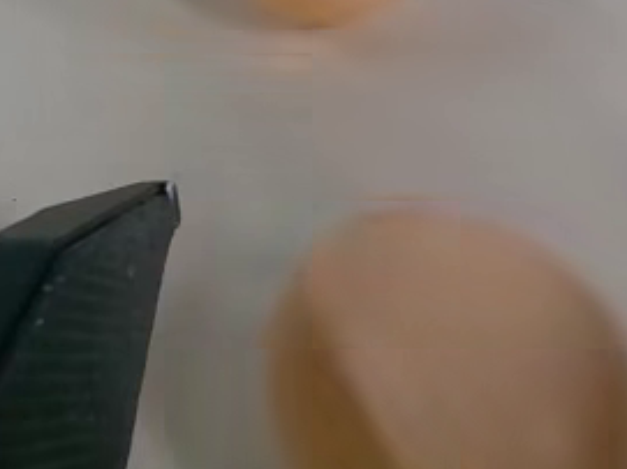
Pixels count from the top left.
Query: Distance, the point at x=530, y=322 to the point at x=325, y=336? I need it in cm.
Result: 2.9 cm
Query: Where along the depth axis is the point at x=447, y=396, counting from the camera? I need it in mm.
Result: 118 mm
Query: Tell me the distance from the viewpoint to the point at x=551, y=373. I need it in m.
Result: 0.120 m
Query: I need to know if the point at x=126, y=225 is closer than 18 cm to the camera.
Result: yes
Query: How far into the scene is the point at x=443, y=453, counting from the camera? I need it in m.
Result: 0.114 m
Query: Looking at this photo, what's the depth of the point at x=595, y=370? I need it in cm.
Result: 12.1 cm
